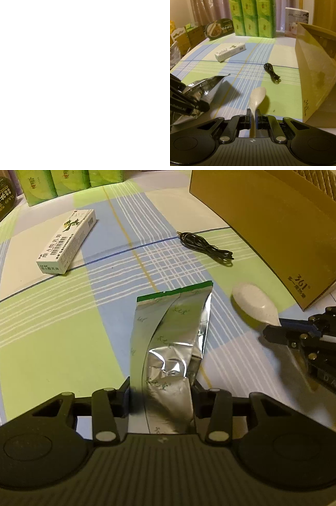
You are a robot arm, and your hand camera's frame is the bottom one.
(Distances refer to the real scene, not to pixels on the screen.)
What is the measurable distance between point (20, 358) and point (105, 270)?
0.151 metres

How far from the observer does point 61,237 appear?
0.695 feet

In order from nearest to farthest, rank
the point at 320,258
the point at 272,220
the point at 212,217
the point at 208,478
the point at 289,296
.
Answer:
the point at 208,478
the point at 320,258
the point at 272,220
the point at 289,296
the point at 212,217

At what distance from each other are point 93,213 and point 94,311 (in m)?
0.181

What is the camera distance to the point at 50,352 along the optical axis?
0.582 ft

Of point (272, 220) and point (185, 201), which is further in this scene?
point (185, 201)

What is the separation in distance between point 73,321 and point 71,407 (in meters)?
0.140

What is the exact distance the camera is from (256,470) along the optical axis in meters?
0.042

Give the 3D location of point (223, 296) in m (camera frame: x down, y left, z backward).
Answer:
(-0.050, -0.067, -0.224)

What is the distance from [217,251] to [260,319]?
0.121m

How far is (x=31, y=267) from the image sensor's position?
0.726 ft

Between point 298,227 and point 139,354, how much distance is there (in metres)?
0.239

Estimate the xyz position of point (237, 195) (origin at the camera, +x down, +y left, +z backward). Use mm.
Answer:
(-225, -112, -229)

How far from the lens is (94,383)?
6.71 inches

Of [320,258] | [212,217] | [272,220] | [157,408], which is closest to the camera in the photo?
[157,408]

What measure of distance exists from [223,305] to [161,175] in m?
0.419

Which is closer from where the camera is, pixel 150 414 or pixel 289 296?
pixel 150 414

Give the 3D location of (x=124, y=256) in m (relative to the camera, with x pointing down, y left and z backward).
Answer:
(-0.109, 0.057, -0.238)

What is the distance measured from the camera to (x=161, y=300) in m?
0.145

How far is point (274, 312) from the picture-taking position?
17.5 centimetres

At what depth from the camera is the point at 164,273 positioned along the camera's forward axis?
231mm

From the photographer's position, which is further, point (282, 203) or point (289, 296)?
point (289, 296)

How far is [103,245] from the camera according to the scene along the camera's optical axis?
0.244 metres
